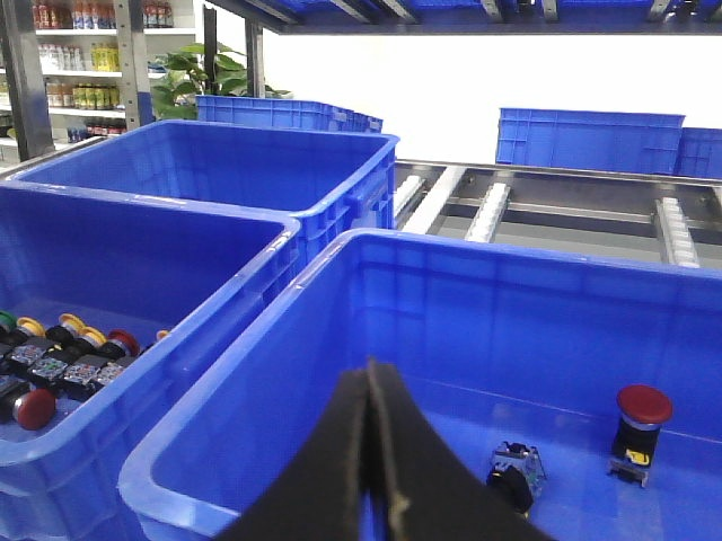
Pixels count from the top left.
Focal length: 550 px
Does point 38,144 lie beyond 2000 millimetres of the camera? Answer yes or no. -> no
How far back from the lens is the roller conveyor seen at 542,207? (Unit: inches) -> 39 inches
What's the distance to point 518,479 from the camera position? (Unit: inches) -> 16 inches
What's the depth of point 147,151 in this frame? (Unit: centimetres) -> 90 centimetres
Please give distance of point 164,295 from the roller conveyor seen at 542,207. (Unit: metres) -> 0.66 metres
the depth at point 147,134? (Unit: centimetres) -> 90 centimetres
